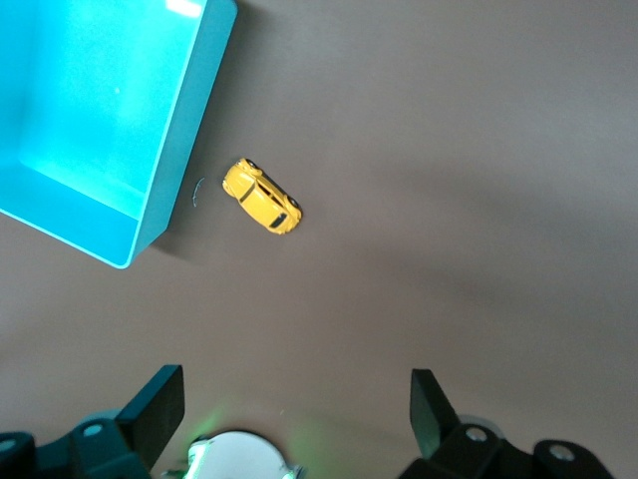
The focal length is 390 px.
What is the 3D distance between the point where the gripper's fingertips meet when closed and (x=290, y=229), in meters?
0.338

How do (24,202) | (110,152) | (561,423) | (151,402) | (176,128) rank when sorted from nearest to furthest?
(151,402), (176,128), (24,202), (110,152), (561,423)

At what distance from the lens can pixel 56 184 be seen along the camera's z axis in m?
0.513

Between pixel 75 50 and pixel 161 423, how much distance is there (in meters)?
0.502

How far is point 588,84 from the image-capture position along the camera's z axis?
409mm

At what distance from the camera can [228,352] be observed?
58.9 cm

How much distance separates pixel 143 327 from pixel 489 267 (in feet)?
1.674

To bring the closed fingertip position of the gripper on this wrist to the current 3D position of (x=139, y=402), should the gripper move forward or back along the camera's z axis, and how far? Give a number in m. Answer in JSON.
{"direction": "back", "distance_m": 0.044}

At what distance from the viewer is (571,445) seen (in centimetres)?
9.8

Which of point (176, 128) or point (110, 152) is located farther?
point (110, 152)

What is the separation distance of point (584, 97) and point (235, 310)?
0.504 meters

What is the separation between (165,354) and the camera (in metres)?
0.606

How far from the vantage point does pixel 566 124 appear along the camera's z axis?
1.392 ft

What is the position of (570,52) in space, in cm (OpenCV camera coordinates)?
(26.0, -20.0, 40.1)

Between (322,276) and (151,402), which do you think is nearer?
(151,402)

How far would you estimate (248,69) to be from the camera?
17.45 inches

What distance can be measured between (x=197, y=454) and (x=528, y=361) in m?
0.537

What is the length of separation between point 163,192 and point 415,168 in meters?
0.299

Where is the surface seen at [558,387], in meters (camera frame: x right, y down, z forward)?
(0.335, 0.203, 0.541)

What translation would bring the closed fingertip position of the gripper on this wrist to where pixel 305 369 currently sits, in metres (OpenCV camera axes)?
(-0.015, 0.128, 0.418)

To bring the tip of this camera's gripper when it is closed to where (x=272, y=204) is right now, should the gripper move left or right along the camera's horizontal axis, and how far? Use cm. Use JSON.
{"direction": "left", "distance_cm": 4.9}

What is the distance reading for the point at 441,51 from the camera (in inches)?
16.32

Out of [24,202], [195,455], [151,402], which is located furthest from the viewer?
[195,455]

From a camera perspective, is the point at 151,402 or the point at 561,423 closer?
the point at 151,402

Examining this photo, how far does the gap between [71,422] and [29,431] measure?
3.81 inches

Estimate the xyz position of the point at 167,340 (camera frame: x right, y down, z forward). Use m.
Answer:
(-0.239, 0.150, 0.596)

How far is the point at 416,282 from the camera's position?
1.679 ft
